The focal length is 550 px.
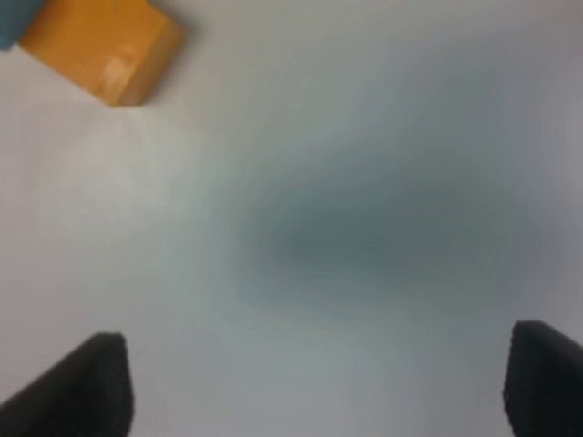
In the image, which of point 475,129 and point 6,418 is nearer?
point 6,418

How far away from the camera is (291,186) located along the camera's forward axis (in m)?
0.253

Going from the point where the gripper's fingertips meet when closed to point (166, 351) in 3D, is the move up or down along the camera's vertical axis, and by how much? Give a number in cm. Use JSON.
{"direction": "down", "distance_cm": 3.2}

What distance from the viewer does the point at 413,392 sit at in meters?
0.272

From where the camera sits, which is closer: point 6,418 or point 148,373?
point 6,418

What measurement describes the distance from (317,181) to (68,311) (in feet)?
0.417

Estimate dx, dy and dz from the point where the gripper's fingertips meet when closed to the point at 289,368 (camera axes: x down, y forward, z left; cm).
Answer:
(4.1, 14.5, 0.5)

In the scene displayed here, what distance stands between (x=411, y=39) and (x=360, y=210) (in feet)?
0.260

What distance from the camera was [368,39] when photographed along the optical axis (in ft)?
0.807

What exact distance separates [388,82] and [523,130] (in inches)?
2.65

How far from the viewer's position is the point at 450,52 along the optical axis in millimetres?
250

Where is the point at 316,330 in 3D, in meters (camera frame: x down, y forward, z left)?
(0.053, 0.264, -0.011)

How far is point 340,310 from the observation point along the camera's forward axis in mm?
263

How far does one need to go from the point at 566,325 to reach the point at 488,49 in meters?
0.138

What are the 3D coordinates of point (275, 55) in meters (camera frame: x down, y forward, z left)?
(-0.072, 0.244, 0.008)

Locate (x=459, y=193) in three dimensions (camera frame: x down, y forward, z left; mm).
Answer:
(-12, 260, -77)

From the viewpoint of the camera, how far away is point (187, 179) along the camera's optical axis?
0.249m

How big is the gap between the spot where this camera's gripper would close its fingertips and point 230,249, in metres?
0.139

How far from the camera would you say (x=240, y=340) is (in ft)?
0.857

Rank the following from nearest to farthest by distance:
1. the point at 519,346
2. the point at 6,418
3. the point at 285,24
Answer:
the point at 6,418
the point at 519,346
the point at 285,24

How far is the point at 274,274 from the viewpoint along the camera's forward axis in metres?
0.258

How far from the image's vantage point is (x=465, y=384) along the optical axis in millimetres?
274

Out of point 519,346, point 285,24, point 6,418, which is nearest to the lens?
point 6,418

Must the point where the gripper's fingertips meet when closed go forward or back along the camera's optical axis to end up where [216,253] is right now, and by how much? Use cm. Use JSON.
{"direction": "forward", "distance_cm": 13.4}

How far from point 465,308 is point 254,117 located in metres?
0.135

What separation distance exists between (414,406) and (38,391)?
0.713 ft
